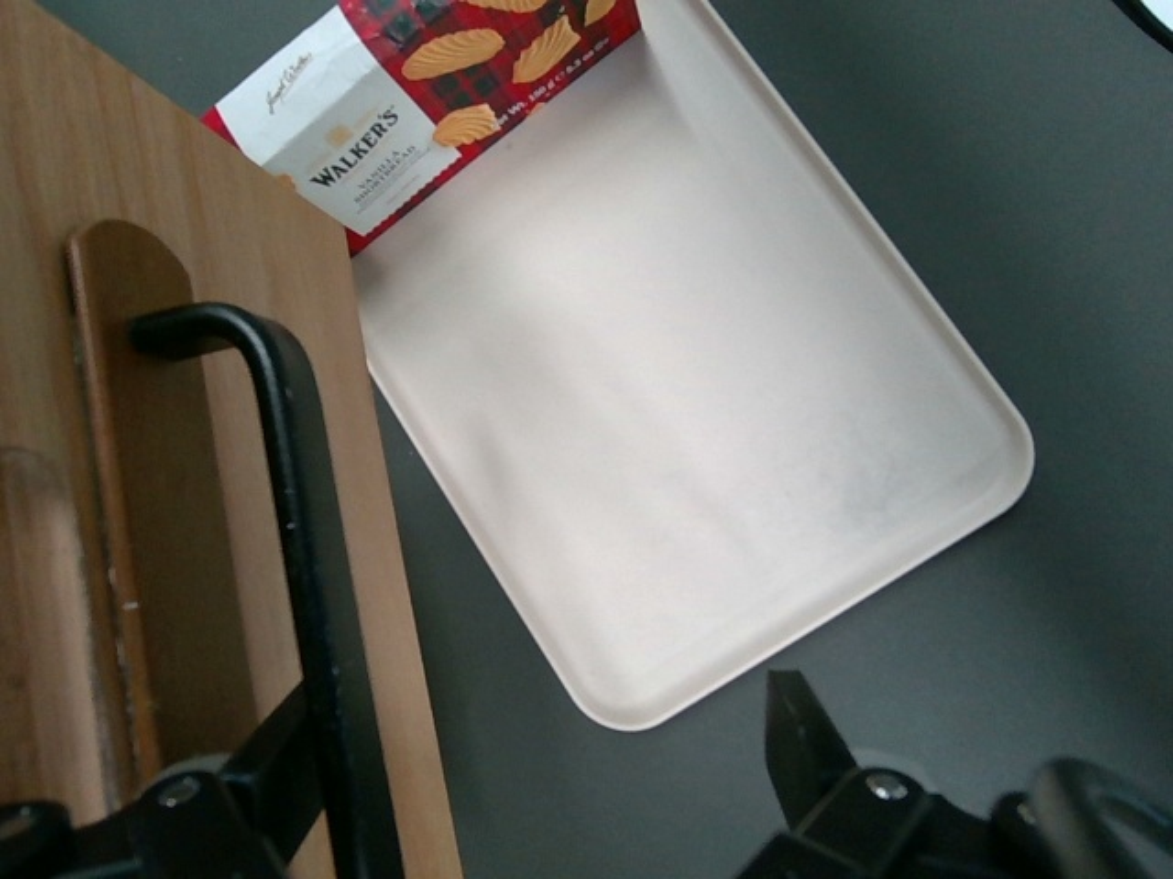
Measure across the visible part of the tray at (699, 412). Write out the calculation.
Real size ≈ 31.7 cm
Edge pixels: (493, 151), (837, 612)
Size in pixels = √((837 − 493)² + (612 − 151)²) = 575 px
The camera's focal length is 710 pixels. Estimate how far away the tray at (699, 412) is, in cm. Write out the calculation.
Depth = focal length × real size / size in pixels = 710 × 31.7 / 575 = 39.1 cm
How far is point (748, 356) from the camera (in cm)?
37.7
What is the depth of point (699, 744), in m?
0.379
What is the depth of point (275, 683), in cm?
16.2
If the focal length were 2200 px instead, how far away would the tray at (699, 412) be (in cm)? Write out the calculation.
Depth = focal length × real size / size in pixels = 2200 × 31.7 / 575 = 121.3 cm
